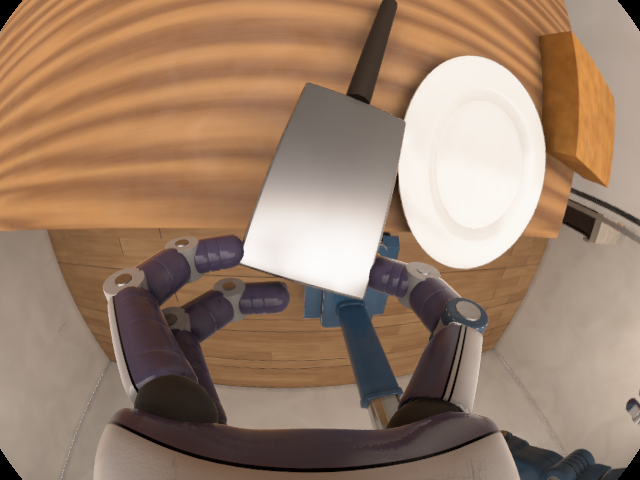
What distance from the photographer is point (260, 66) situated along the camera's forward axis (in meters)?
0.157

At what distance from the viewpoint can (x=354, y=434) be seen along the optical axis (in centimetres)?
3.0

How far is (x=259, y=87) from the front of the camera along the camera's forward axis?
0.544ft

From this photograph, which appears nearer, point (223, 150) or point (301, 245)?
point (301, 245)

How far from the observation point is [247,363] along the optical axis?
181.0 cm

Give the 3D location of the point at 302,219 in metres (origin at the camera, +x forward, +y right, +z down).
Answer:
(0.108, -0.008, -0.010)

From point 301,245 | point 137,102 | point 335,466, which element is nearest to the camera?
point 335,466

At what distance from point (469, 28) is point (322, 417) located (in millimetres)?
2528

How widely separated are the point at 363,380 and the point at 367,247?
34.84 inches

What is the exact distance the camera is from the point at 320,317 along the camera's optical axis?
1338 millimetres

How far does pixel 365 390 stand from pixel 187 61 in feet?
3.289

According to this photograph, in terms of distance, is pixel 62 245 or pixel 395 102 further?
pixel 62 245

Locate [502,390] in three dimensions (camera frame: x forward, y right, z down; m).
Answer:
(1.767, 2.254, 1.858)

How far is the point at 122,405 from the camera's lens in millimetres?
1316

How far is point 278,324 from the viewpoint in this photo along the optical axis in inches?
64.32

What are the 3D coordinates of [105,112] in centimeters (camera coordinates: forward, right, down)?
(14.2, -23.0, -13.6)

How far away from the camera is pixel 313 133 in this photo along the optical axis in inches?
4.39

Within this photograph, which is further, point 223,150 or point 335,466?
point 223,150

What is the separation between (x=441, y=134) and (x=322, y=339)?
71.41 inches

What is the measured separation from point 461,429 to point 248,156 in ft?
0.713

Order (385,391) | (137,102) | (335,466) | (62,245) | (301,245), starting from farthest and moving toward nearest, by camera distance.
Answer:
(62,245)
(385,391)
(137,102)
(301,245)
(335,466)

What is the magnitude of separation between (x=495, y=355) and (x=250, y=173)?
3.717 m

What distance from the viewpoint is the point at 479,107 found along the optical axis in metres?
0.183
